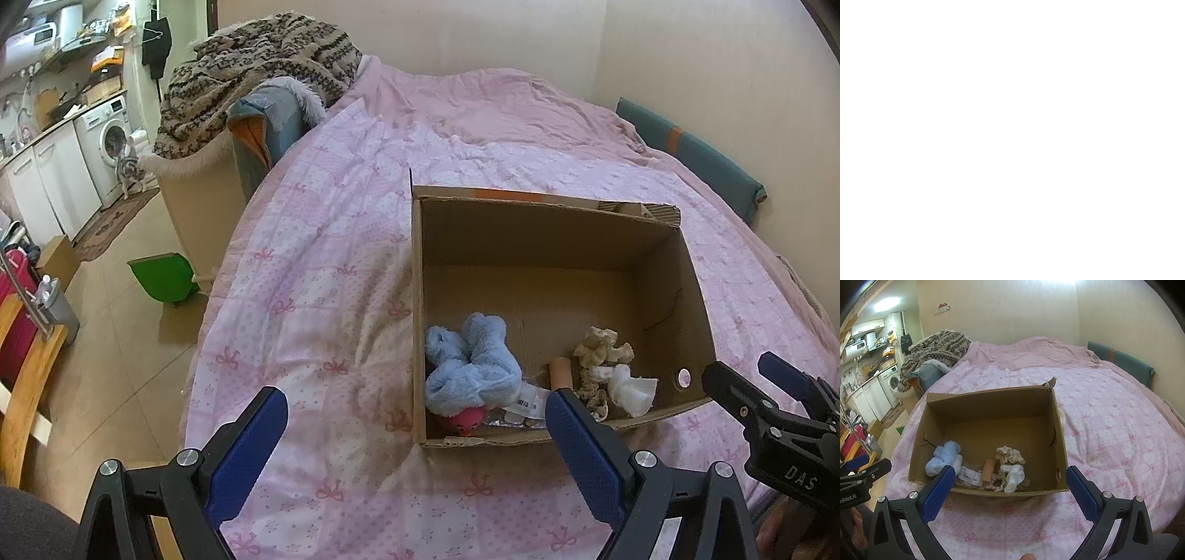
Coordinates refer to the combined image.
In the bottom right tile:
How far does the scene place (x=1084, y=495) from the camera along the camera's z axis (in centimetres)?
7.1

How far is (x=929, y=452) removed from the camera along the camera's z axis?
0.267 metres

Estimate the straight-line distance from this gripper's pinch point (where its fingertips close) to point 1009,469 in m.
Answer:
0.121

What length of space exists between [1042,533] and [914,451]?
287 millimetres

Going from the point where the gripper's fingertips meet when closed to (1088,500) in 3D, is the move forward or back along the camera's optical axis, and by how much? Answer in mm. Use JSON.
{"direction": "back", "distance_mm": 65}

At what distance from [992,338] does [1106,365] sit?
1.342m

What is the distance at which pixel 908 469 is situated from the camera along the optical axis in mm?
291

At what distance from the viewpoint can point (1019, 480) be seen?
21.0cm

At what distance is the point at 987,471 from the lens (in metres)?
0.272

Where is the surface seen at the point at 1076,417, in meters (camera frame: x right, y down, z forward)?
(0.210, -0.040, 0.394)

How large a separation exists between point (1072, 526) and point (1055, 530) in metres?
0.033

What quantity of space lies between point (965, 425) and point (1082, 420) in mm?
350

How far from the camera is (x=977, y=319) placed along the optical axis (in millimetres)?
1181

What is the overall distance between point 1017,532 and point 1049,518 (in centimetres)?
6.1

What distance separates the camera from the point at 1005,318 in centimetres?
121.4

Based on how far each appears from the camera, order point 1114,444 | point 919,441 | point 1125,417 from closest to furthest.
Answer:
1. point 919,441
2. point 1114,444
3. point 1125,417

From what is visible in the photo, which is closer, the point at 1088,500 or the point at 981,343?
the point at 1088,500

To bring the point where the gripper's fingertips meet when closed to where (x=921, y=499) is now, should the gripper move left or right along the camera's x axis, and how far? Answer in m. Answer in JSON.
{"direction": "left", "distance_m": 0.055}

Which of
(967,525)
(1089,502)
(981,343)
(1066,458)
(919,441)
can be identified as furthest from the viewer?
(981,343)

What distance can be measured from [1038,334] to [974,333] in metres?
0.823

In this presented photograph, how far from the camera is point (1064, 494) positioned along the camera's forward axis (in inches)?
8.72

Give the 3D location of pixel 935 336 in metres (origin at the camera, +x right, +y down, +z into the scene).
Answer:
(-0.716, -0.874, 0.863)

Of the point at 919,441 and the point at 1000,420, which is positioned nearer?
the point at 919,441

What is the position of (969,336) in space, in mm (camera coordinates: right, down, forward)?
(-532, -1182, 1324)

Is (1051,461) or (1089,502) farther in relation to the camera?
(1051,461)

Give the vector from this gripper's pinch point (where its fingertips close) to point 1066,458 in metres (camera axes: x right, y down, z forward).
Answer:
(0.078, 0.006, 0.047)

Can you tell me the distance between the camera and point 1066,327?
1.278 metres
